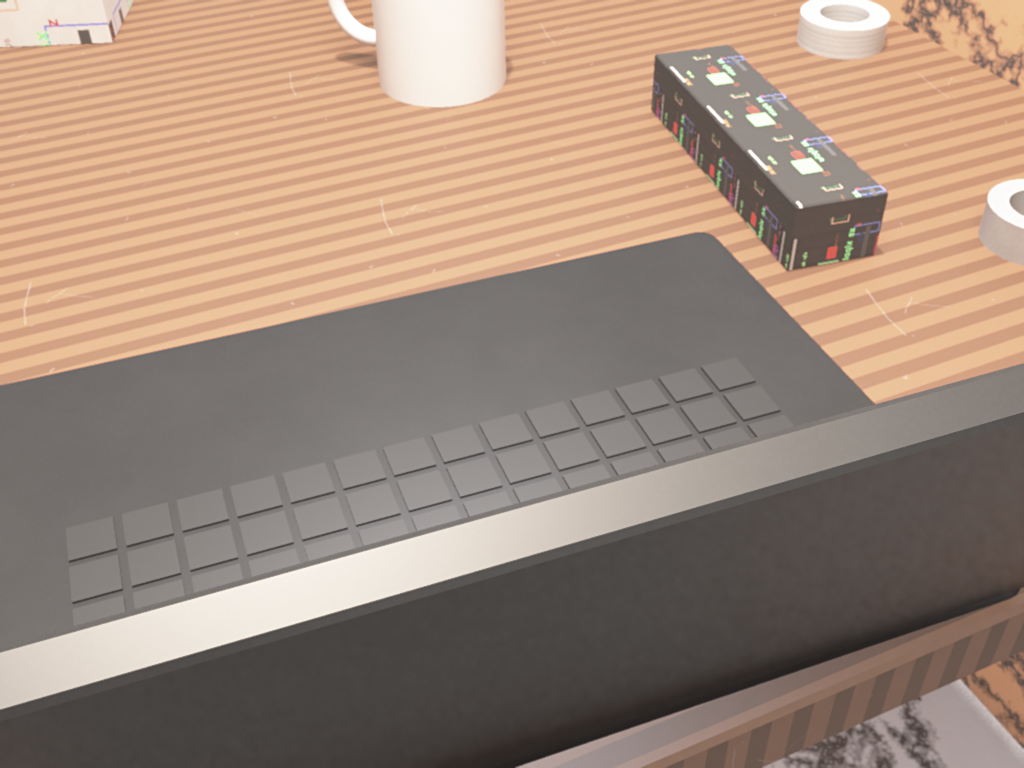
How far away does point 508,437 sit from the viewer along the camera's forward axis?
0.425m

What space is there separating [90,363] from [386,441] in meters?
0.149

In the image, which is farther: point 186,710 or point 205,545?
point 205,545

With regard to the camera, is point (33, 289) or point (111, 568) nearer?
point (111, 568)

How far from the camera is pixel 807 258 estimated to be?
20.77 inches

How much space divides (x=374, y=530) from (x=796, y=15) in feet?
1.775

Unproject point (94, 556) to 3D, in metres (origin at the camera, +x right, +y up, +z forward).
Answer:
(-0.142, -0.059, 0.383)

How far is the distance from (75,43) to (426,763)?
0.635m

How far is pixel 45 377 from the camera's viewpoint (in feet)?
1.504

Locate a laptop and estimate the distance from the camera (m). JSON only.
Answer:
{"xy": [493, 589], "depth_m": 0.139}

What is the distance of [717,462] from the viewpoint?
0.143 meters

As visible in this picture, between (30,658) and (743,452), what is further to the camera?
(743,452)

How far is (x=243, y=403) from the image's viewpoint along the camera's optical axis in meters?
0.444

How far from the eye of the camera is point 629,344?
0.469m

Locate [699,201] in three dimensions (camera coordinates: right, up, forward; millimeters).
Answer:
(97, 94, 580)

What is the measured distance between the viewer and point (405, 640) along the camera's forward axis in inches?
5.81

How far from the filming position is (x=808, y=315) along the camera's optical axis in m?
0.503

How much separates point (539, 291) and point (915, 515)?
0.321 metres
